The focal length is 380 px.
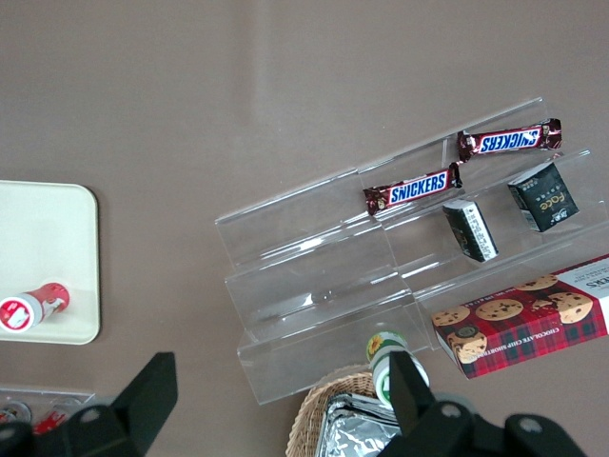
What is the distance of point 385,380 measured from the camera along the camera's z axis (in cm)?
34.0

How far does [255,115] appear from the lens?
1.822 ft

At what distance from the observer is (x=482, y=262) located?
0.498 metres

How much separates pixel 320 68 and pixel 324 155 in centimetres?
12.5

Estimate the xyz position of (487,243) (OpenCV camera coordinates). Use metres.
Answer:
(0.216, 0.021, 0.462)

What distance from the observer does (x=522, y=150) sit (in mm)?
535

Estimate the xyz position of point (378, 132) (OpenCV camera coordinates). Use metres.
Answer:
(0.100, -0.137, 0.557)

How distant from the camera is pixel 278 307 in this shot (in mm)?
562

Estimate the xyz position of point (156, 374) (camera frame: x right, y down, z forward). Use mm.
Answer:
(-50, 48, 123)

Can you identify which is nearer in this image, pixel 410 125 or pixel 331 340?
pixel 331 340

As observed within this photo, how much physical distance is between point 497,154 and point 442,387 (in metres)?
0.376

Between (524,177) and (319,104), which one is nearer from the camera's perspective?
(524,177)

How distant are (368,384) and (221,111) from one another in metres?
0.468

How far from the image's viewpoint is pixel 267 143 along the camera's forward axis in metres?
0.559

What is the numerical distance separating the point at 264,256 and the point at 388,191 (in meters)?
0.211

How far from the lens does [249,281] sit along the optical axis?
0.537 metres

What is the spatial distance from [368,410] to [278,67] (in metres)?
0.504

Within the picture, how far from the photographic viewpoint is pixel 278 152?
561 mm

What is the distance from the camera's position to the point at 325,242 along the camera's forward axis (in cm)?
55.8

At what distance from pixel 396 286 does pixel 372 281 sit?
35 mm
